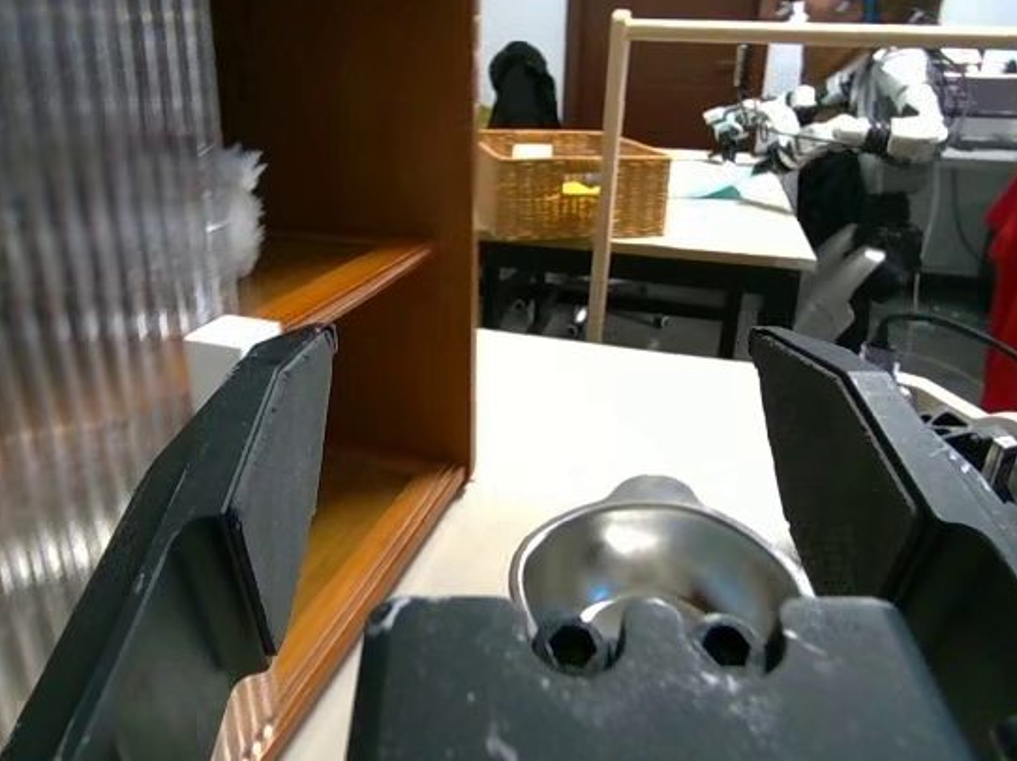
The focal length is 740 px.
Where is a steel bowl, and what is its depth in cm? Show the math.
Position in the image: (650, 540)
Edges: (515, 557), (785, 557)
Size in the image = 785 - 515 = 270 px
Actual size: about 13.1 cm
Depth = focal length * actual size / size in the image = 740 * 13.1 / 270 = 35.9 cm
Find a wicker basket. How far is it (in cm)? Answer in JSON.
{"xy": [528, 197], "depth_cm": 113.0}
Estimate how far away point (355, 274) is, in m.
0.362
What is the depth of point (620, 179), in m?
1.061
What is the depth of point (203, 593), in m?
0.071
